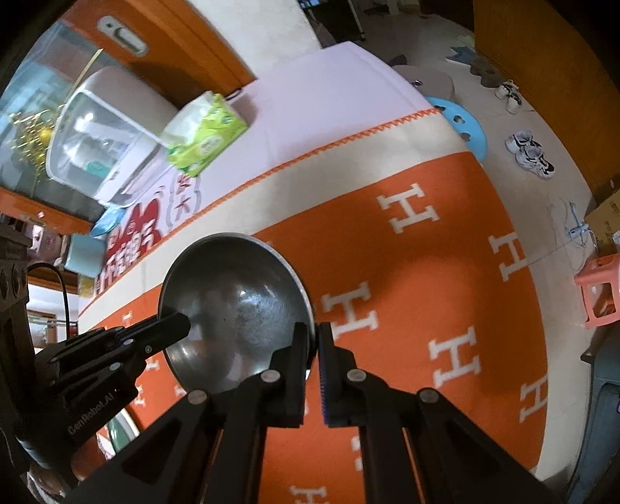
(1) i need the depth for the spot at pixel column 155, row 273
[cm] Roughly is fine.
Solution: 35
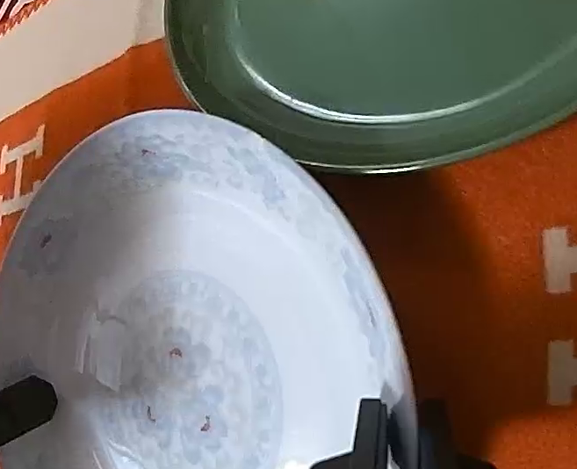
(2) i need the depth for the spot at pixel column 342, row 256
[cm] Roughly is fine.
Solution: 12
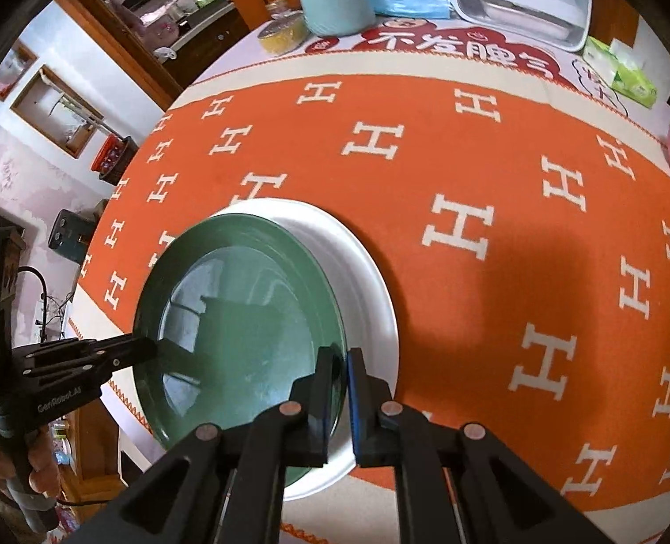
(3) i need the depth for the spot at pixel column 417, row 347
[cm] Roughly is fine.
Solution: 16
